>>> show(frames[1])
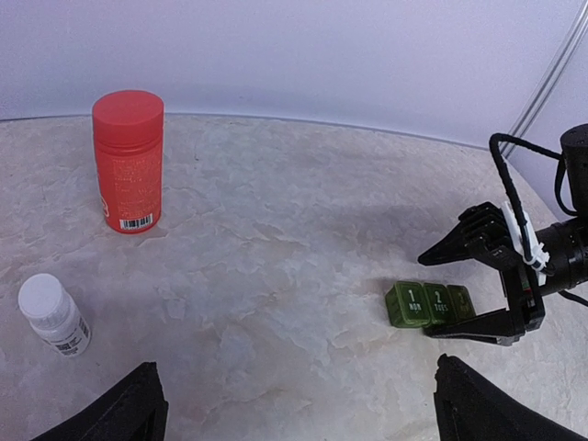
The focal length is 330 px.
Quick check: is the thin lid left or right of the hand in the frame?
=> Left.
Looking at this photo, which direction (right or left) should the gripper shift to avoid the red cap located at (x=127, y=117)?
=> Right.
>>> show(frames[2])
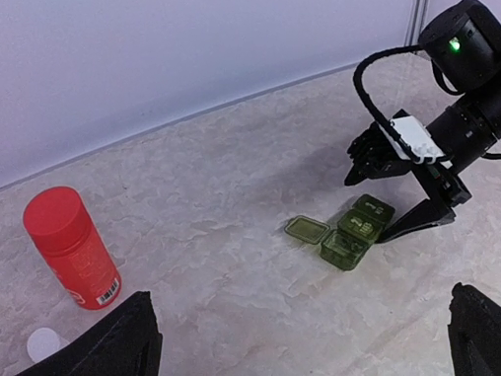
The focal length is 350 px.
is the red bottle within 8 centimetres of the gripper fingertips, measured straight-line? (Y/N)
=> N.
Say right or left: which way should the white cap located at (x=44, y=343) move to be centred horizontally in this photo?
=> Right.
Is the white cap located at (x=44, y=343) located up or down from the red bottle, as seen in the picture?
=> Down.
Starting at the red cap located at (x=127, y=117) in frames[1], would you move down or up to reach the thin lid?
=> Down.
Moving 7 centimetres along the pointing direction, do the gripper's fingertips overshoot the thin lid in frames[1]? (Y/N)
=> Y.
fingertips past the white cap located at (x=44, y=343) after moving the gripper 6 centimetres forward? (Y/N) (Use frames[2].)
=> Y.
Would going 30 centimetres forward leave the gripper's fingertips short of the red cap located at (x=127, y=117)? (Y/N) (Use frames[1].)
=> N.
